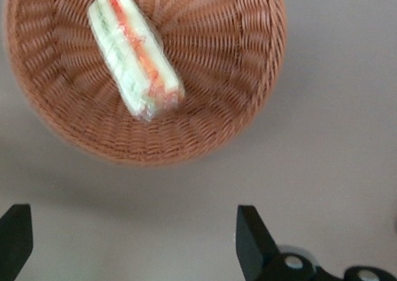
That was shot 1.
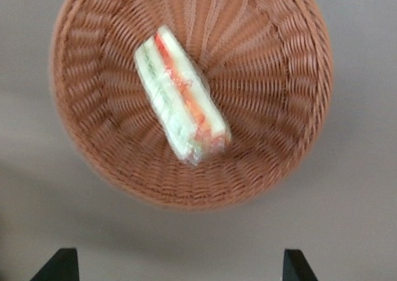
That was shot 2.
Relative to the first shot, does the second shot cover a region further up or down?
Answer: up
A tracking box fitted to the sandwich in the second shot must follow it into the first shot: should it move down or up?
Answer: up
